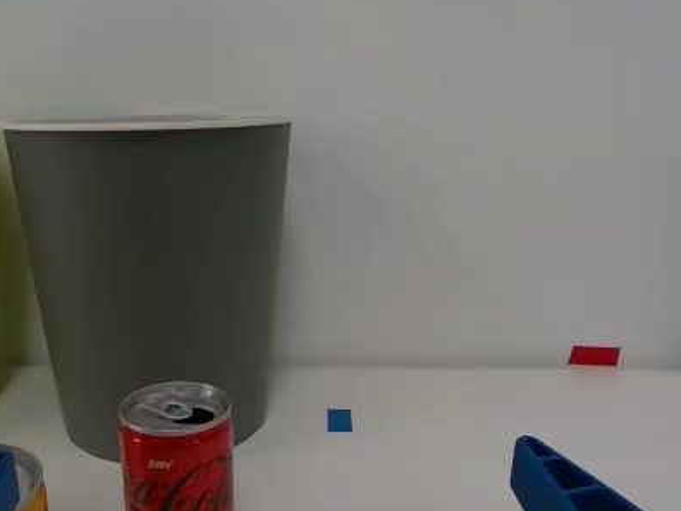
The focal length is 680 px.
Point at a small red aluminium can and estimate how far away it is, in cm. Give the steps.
Location: (174, 451)
Endpoints: (127, 503), (232, 501)
Apparent span = sqrt((232 - 127)**2 + (503 - 501)**2) = 105 px
Physical span ~ 4.9 cm
Distance = focal length * physical span / apparent span = 680 * 4.9 / 105 = 31.7 cm
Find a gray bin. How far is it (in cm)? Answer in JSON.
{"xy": [134, 253], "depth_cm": 41.5}
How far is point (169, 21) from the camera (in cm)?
55.2
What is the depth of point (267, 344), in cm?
50.4
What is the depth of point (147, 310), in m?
0.430
